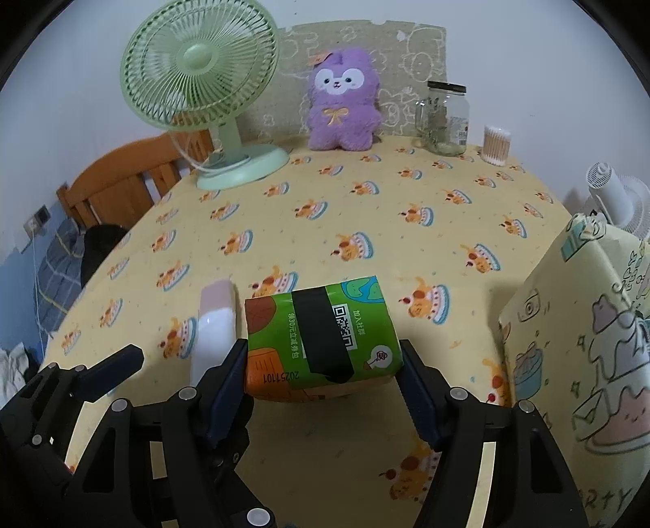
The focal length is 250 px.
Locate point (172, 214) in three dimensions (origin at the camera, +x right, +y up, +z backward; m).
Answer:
(-0.226, 0.099, -0.319)

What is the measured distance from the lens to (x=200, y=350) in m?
0.142

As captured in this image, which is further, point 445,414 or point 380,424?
point 380,424

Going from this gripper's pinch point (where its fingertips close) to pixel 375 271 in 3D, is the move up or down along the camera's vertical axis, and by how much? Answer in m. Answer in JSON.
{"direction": "up", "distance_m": 0.043}

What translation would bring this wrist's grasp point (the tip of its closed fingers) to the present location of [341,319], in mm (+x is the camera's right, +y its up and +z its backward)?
(7, 19, 17)

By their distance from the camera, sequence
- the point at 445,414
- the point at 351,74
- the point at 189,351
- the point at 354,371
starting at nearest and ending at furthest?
the point at 445,414, the point at 354,371, the point at 189,351, the point at 351,74

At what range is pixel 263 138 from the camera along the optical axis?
509 mm

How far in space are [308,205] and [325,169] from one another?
107 mm

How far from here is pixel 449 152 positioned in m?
0.364

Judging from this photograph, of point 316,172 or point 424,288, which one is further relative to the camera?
point 316,172

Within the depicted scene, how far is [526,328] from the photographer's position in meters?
0.099

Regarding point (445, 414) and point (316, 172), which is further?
point (316, 172)

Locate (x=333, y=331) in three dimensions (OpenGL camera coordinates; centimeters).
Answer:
(0.5, -2.3, -10.9)

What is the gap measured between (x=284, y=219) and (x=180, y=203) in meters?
0.212

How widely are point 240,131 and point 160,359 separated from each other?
0.543 meters

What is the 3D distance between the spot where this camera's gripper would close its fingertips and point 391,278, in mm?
85

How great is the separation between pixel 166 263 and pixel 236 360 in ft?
0.664

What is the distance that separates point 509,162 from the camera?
36.3cm

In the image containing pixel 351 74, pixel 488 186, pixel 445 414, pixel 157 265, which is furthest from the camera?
pixel 351 74

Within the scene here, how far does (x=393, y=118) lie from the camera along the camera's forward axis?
1.439 ft

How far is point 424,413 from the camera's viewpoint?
7.3cm

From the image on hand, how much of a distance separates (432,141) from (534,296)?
0.387m

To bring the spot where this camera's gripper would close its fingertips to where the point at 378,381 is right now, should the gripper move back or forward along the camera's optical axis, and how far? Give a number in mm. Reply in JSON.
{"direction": "back", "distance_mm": 27}

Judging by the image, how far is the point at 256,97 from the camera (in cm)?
27.0

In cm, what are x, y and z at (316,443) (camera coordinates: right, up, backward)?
(-0.4, -8.6, -11.2)

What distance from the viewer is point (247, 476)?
9.9 cm

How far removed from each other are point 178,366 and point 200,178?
0.347m
